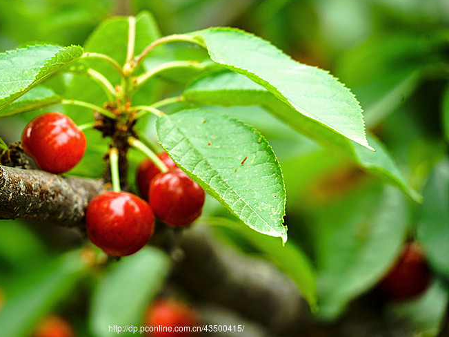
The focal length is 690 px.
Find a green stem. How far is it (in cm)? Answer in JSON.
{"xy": [163, 42], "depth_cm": 21.7}
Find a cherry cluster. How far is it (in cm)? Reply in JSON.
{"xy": [116, 208], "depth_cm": 19.8}
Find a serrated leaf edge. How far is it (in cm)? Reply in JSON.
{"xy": [276, 91], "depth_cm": 17.6}
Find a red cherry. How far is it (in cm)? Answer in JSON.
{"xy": [119, 222], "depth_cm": 19.5}
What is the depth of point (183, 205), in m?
0.201
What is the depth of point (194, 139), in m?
0.195
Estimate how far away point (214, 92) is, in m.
0.209
